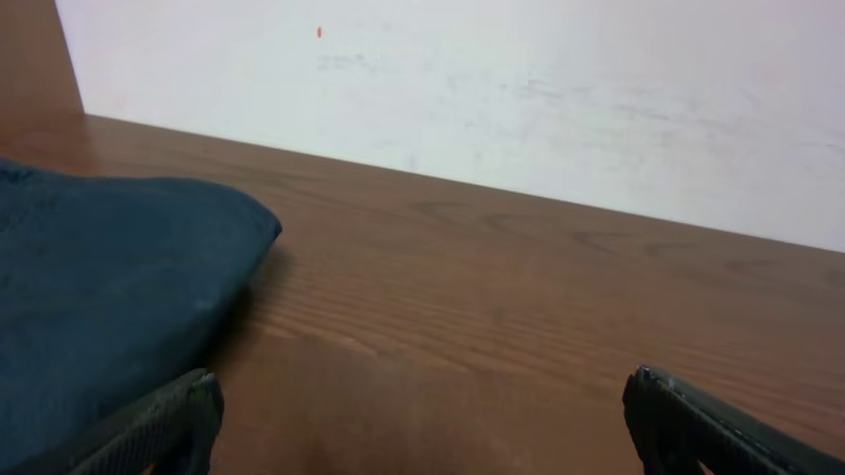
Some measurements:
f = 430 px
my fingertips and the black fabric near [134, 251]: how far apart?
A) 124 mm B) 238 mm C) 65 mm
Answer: B) 238 mm
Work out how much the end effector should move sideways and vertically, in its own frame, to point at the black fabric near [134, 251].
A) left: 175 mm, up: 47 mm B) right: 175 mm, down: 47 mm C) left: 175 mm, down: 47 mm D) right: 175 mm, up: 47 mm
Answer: C) left: 175 mm, down: 47 mm
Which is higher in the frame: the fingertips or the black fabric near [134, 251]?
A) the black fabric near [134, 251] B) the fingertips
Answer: A) the black fabric near [134, 251]
